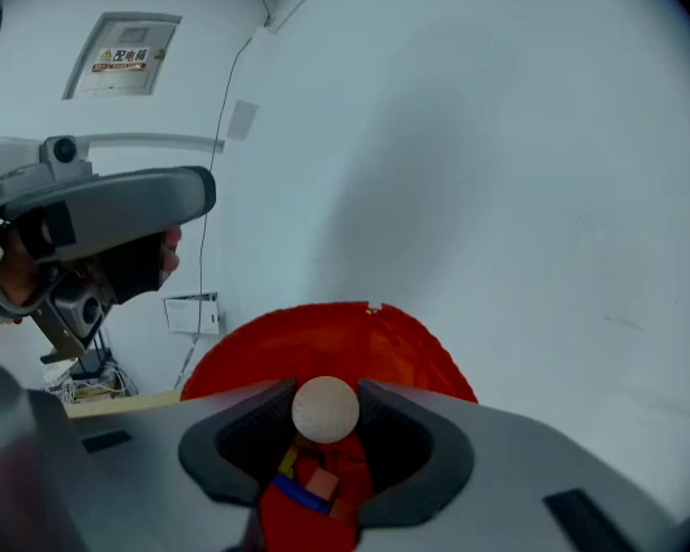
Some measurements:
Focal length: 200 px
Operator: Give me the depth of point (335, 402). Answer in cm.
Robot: About 9.2 centimetres
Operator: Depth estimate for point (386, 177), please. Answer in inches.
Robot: About 12.3 inches
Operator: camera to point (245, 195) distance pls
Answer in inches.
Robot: About 30.0 inches
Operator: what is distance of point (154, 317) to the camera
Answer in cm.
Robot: About 73.5 centimetres
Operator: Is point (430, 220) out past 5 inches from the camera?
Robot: Yep
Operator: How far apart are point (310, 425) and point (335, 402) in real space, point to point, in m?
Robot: About 0.017 metres
